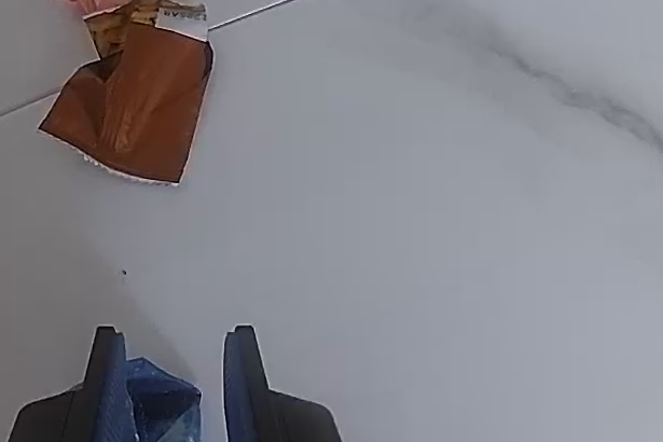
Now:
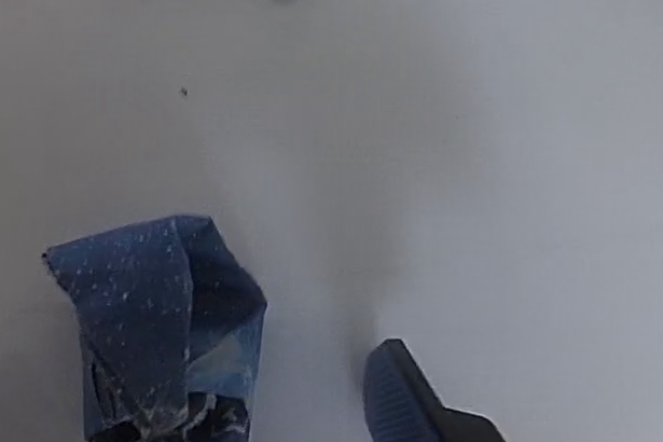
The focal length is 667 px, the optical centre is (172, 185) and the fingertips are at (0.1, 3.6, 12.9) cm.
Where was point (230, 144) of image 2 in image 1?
[159, 299]
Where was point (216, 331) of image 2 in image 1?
[170, 419]
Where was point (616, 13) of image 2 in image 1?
[423, 113]
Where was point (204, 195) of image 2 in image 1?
[146, 338]
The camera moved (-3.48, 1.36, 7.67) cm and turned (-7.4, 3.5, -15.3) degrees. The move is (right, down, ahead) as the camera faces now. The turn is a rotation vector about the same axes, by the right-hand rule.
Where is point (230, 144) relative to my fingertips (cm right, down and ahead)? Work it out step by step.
In image 1: (159, 299)
Lens distortion: small
With the camera's turn undone = (159, 299) rotated by (7.4, -3.5, 15.3) degrees = (101, 200)
Disparity in x = 101 - 230 = -129 px
Pixels from centre = 101 - 172 = -71 px
Depth = (focal length * move right - pixels from centre * move ahead) / disparity = (667 * (-3.48) - (-71) * 7.67) / (-129) = (-2321.16 - (-544.57)) / (-129) = -1776.59 / (-129) = 13.8 cm
Right of the camera = (x - centre x) * depth / focal length = (230 - 172) * 13.8 / 667 = 1.2 cm
Down from the camera = (y - centre y) * depth / focal length = (144 - 185) * 13.8 / 667 = -0.8 cm
From the fingertips = (right, down, depth) - fingertips = (1.2, -0.8, 13.8) - (0.1, 3.6, 12.9) = (1.1, -4.4, 0.9) cm
Between the fingers? no
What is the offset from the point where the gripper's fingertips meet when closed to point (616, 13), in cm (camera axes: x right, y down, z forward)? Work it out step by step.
In image 1: (423, 113)
Lens distortion: too large to triangulate
Depth ~ 14.0 cm
Right of the camera ~ 11.5 cm
Down from the camera ~ -4.4 cm
From the fingertips = (right, down, depth) - fingertips = (11.5, -4.4, 14.0) - (0.1, 3.6, 12.9) = (11.4, -8.0, 1.1) cm
Between the fingers? no
